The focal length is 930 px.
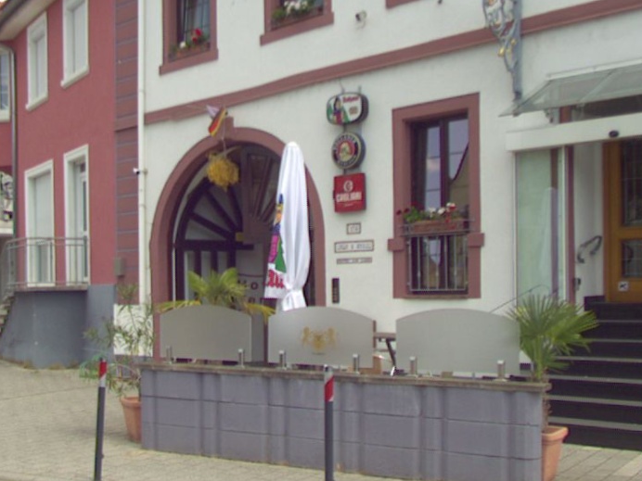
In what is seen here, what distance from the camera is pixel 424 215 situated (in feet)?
40.4

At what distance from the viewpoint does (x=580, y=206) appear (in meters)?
11.3

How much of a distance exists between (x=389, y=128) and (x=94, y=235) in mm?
6853

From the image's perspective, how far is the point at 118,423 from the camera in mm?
10151

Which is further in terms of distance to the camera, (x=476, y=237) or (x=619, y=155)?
(x=476, y=237)

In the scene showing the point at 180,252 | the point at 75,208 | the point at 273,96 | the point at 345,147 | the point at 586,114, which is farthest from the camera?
the point at 75,208

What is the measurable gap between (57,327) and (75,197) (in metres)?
2.86

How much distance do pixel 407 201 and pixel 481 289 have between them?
5.09 feet

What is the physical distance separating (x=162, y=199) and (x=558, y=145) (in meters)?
6.75

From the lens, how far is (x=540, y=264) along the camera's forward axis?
11294 millimetres

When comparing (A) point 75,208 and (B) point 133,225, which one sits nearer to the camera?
(B) point 133,225

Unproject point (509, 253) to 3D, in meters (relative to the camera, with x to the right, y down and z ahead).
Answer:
(2.21, 0.16, 11.50)

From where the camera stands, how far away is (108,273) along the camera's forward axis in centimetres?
1640

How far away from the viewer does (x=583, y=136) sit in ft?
36.4

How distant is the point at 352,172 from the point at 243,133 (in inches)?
86.9

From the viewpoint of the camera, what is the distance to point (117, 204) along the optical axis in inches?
632

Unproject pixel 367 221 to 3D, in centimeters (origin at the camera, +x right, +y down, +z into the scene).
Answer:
(60, -25, 1276)

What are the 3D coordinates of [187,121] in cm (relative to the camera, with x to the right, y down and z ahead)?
(-219, -188, 1503)

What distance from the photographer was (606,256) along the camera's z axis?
11.7 meters

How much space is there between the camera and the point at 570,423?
7623 mm

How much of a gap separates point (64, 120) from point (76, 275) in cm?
310

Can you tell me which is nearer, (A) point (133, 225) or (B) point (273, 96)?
(B) point (273, 96)

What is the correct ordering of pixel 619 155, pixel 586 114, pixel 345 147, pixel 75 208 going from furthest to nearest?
pixel 75 208 → pixel 345 147 → pixel 619 155 → pixel 586 114
